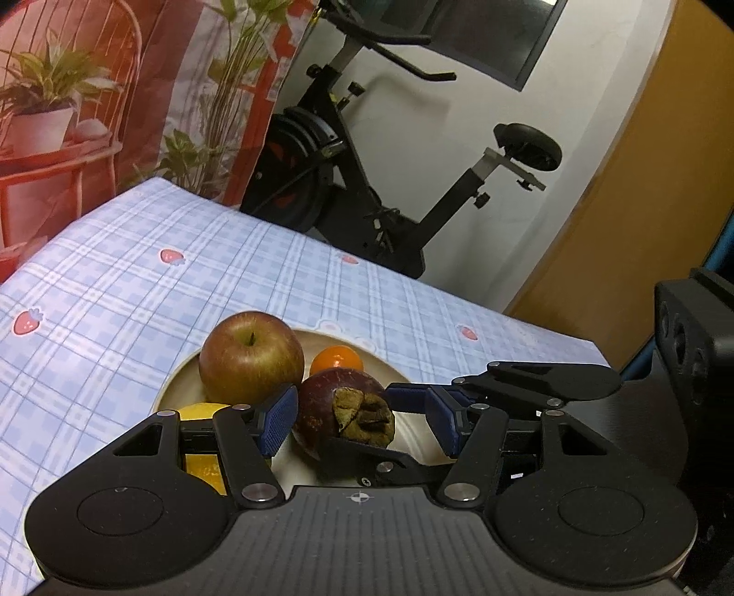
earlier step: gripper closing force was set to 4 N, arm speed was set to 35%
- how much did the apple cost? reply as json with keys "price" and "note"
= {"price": null, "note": "can't tell the price from a photo"}
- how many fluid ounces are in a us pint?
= 16 fluid ounces
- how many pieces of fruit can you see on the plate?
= there are four pieces of fruit visible on the plate.
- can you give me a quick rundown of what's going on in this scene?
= a black gripper is reaching over a plate of fruit on a table with a blue and white checked cover. behind the table there's a black exercise bike against a pale wall, and on the left a picture with potted plants and a red chair.
- Tell me which of the exercise bike located at 348,183 and the apple located at 252,357 is more distant from the lens.
= exercise bike
- Distance from the surface at 149,79 to the mangosteen located at 330,399? Use centimeters. Number only.
= 74.6
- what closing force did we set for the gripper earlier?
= 4 N
